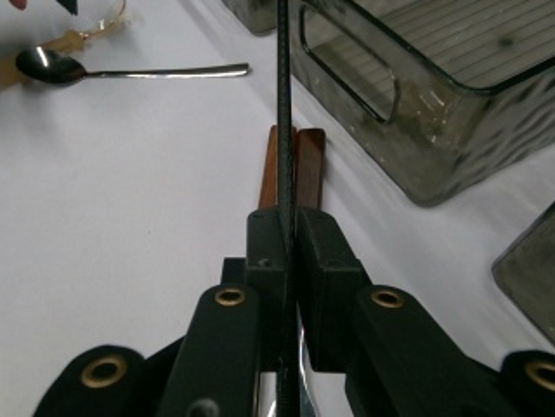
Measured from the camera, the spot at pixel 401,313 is 65 mm away.
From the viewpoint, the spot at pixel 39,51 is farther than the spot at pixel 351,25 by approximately 108 mm.
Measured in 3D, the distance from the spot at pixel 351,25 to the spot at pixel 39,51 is 249 mm.
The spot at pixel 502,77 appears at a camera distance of 242 mm.
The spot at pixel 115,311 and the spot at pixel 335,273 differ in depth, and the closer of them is the spot at pixel 335,273.
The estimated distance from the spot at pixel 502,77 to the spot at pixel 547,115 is 81 mm.
